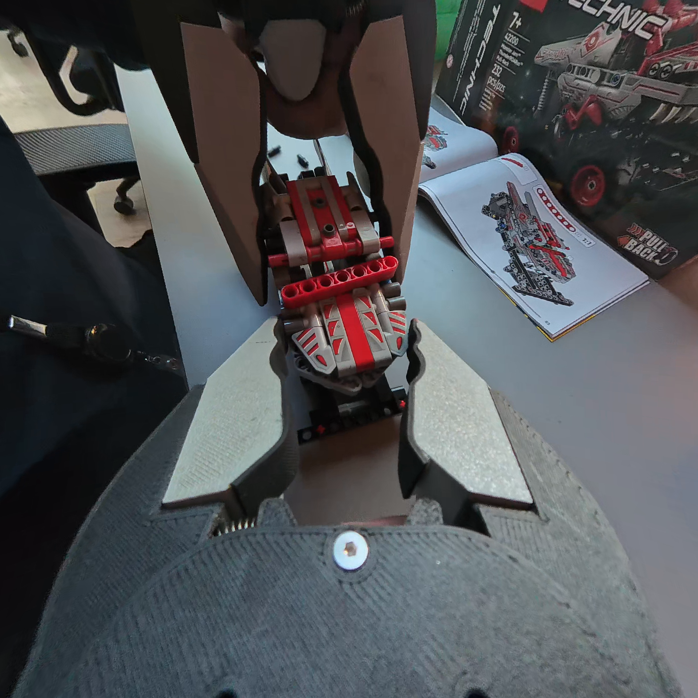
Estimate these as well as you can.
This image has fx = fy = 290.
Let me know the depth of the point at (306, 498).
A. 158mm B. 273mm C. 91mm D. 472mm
A. 158mm
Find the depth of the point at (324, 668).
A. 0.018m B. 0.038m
B. 0.038m
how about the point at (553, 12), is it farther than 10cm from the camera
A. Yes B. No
A. Yes
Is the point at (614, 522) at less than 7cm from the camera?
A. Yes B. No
B. No
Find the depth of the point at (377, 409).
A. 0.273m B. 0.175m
B. 0.175m
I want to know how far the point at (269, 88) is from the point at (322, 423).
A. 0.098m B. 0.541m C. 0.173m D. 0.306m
C. 0.173m
